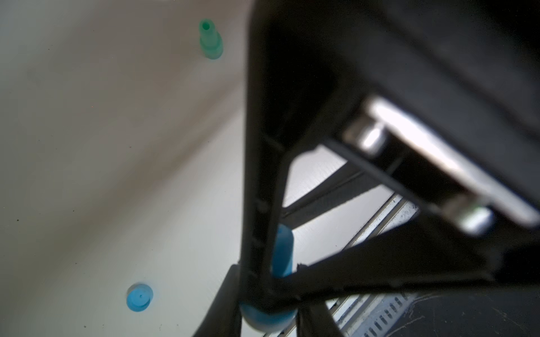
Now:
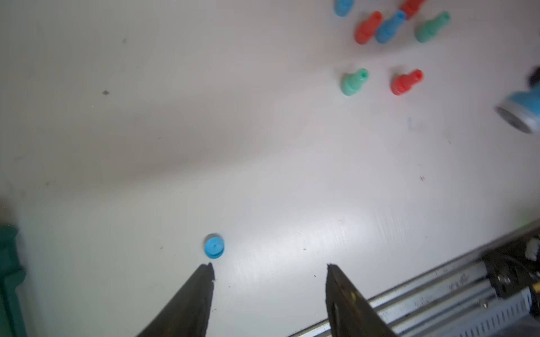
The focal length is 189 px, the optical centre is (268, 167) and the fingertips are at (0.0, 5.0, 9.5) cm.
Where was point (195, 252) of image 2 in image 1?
[123, 311]
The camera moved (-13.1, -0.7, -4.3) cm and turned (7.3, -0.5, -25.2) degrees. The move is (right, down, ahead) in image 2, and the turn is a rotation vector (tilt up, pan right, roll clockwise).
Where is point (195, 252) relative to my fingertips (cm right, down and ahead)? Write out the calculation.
In image 1: (123, 311)
Lens distortion: small
Corrected for the turn = (123, 311) rotated by (-7.3, 0.5, 25.2) degrees = (57, 265)
Shift in x = 57 - 195 = -138 px
Pixels from centre = 57 - 268 = -211 px
Depth = (focal length × move right - pixels from centre × move ahead) / shift = (189 × (-13.1) - (-211) × (-4.3)) / (-138) = (-2475.9 - 907.3) / (-138) = -3383.2 / (-138) = 24.5 cm
Right of the camera ≈ -9.5 cm
Down from the camera ≈ 10.4 cm
Offset = (right, down, depth) - fingertips = (-9.5, 10.4, 24.5) - (0.0, 5.0, 9.5) = (-9.5, 5.4, 15.0) cm
Is that point where the fingertips would close? no
